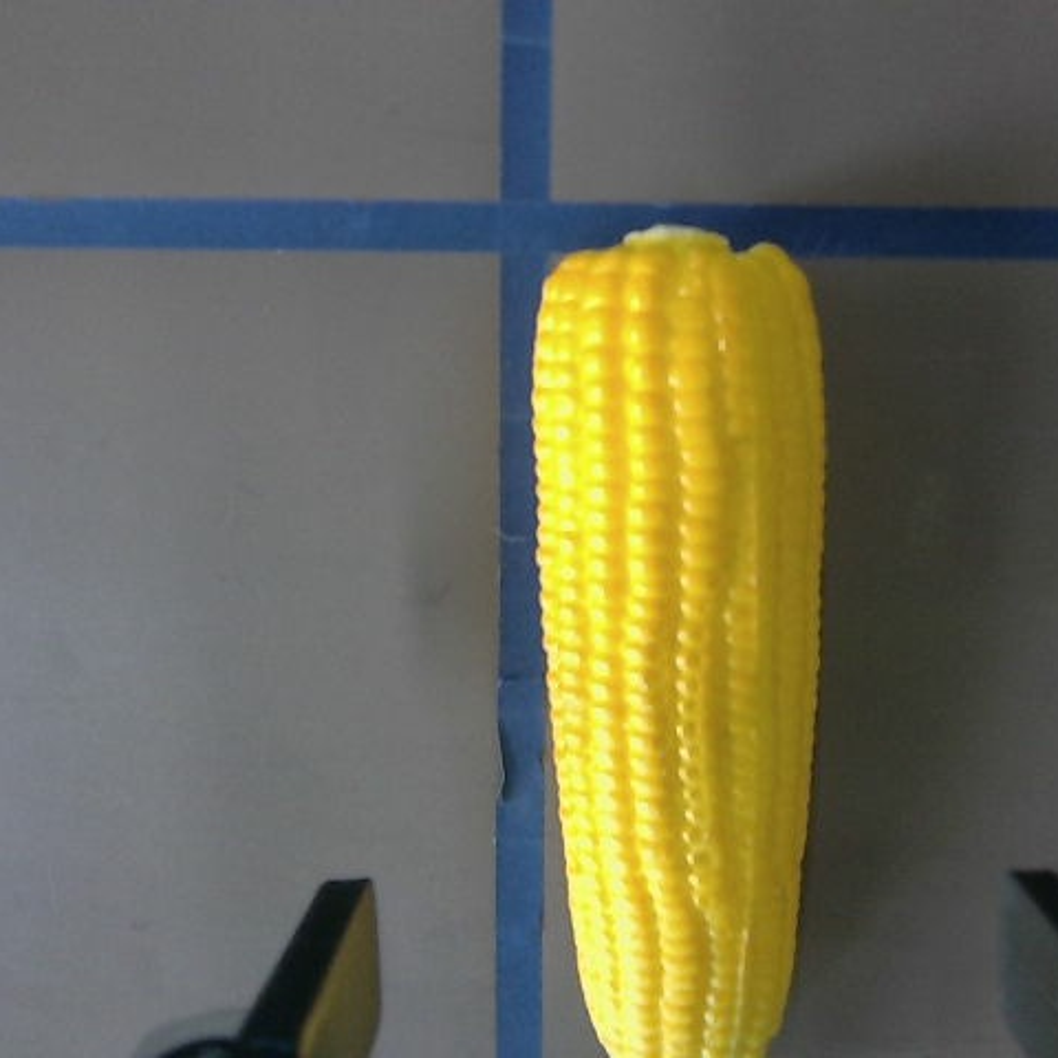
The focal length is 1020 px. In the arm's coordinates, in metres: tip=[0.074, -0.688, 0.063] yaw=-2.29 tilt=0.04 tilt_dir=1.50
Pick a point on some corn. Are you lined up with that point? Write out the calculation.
Corn: pixel (675, 395)
Where the gripper would land: (675, 855)
Error right in the image ~ 0.000 m
Error up in the image ~ 0.078 m
Image right, in the arm's axes = (cos(yaw), sin(yaw)) = (cos(-2.29), sin(-2.29)) = (-0.659, -0.752)
Image up, in the arm's axes = (-sin(yaw), cos(yaw)) = (0.752, -0.659)
Move = error right * image right + error up * image up = 0.000 * (-0.659, -0.752) + 0.078 * (0.752, -0.659) = (0.059, -0.051) m
Target = tip + move = (0.074, -0.688) + (0.059, -0.051) = (0.133, -0.739) m
Length of the move = sqrt(0.059**2 + (-0.051)**2) = 0.078 m
Lined up (within 0.02 m)? 0.078 >= 0.02, so no
